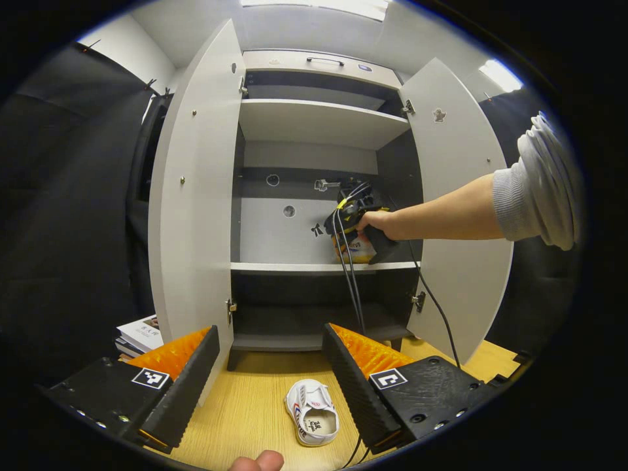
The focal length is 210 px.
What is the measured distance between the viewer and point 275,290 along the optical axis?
2.033 ft

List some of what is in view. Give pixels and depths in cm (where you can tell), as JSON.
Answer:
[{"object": "table", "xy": [246, 412]}, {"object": "shoe cabinet", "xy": [194, 196], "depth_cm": 20.6}]

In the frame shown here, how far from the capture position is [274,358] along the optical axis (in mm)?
465

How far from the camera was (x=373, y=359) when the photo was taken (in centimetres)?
9.4

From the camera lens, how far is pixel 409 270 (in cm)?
50.2

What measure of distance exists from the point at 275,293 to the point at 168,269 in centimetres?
50.1

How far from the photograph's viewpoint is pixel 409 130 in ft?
1.60

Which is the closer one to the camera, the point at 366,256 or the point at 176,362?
the point at 176,362

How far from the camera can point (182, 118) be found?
0.14 metres

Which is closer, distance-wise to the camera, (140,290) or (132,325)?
(132,325)

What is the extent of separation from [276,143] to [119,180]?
0.70 m

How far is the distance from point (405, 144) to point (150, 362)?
68.6cm

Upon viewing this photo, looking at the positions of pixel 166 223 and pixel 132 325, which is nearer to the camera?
pixel 166 223

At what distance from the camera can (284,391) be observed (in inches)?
13.02

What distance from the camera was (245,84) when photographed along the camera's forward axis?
43.6 centimetres

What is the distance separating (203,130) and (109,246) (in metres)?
0.78

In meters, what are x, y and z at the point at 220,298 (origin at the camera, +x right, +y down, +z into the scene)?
(-0.151, 0.119, 0.304)

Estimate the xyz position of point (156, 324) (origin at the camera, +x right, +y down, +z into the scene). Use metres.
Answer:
(-0.421, 0.283, 0.404)
